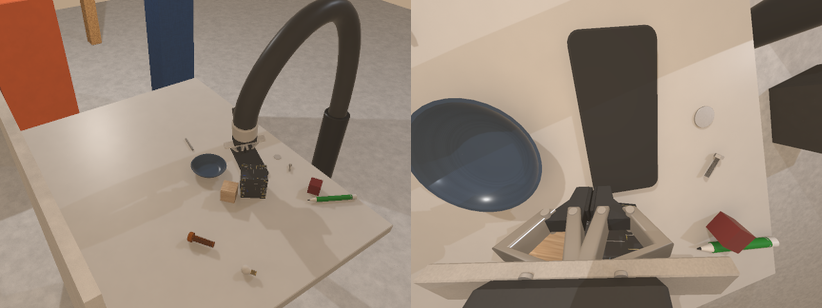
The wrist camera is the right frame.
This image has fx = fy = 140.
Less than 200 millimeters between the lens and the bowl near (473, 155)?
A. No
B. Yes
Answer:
B
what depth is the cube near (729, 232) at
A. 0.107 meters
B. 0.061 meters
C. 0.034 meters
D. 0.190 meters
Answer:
D
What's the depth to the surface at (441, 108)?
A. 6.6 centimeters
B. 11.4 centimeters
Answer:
B
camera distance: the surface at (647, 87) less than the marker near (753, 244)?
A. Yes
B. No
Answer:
A
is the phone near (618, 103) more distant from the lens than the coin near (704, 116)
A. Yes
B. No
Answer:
B
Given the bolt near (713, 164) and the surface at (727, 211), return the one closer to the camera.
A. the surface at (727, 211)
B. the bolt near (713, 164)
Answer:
B
